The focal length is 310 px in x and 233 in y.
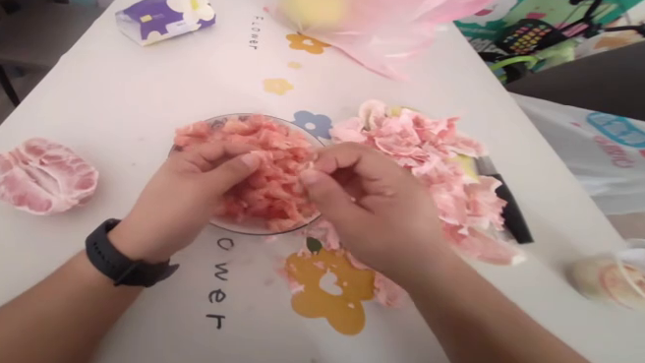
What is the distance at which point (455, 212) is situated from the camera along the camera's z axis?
0.40 meters

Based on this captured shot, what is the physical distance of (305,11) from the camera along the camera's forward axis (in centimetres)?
51.1

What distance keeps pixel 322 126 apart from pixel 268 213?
0.692 ft

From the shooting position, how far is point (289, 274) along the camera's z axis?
0.36 meters

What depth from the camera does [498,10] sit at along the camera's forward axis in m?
1.36

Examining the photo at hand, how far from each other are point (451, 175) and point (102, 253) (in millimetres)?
386

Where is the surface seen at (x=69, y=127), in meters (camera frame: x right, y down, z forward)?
(-0.336, -0.085, 0.330)

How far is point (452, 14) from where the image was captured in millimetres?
475

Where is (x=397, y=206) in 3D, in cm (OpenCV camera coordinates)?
(4.3, 1.8, 23.0)

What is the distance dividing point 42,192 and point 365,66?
549mm

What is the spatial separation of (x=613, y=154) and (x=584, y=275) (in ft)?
1.52

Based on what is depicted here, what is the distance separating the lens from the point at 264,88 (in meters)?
0.48

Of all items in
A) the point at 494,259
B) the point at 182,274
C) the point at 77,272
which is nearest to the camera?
the point at 77,272

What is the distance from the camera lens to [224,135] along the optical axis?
13.79 inches

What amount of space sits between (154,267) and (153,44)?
1.612 feet

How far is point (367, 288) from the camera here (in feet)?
1.25

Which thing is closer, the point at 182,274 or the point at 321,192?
the point at 321,192

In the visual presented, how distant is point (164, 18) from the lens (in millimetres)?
423

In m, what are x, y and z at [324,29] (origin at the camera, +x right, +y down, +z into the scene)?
(0.014, -0.358, 0.512)

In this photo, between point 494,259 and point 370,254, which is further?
point 494,259

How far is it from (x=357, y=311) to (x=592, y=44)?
2005mm

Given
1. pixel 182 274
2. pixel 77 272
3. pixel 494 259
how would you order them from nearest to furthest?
1. pixel 77 272
2. pixel 182 274
3. pixel 494 259

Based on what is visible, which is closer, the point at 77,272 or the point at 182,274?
the point at 77,272
